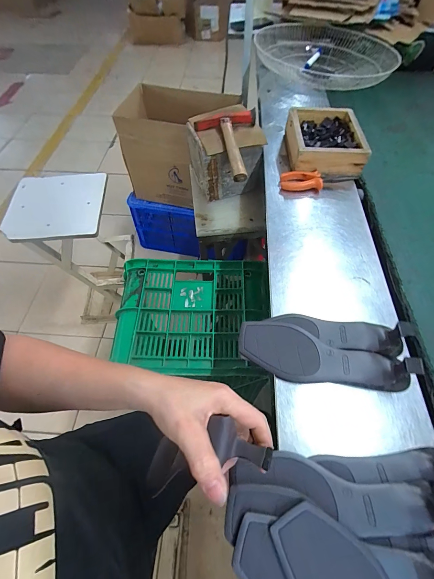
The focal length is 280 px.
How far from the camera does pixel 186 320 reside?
710mm

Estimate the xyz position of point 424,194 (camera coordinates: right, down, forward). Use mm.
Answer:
(473, -216, 634)

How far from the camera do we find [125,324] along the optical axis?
717 mm

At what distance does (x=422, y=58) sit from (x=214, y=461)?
164.3 cm

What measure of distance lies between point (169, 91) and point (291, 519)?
1.487 m

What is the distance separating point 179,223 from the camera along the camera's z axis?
141.5 cm

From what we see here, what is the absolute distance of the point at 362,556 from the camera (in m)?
0.274

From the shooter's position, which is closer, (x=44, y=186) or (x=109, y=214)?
(x=44, y=186)

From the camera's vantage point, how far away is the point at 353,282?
472 millimetres

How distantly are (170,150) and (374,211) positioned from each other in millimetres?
832

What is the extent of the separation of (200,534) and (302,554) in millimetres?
859

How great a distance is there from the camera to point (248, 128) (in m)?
0.660

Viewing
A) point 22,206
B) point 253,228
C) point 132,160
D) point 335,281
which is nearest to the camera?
point 335,281

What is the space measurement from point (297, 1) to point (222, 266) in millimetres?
972

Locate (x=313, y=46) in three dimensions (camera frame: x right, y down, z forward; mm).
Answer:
(356, -891, 1024)

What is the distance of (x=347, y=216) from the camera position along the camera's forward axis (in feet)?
1.827

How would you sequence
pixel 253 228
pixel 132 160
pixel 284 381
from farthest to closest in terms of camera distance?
pixel 132 160
pixel 253 228
pixel 284 381

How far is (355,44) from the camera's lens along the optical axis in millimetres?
1006

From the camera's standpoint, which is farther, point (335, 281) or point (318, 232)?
point (318, 232)

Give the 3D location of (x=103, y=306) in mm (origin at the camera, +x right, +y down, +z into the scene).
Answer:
(-555, 86, 1367)

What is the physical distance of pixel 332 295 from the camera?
460mm

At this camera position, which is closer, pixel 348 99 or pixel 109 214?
pixel 348 99

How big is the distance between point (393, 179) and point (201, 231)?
0.478 metres
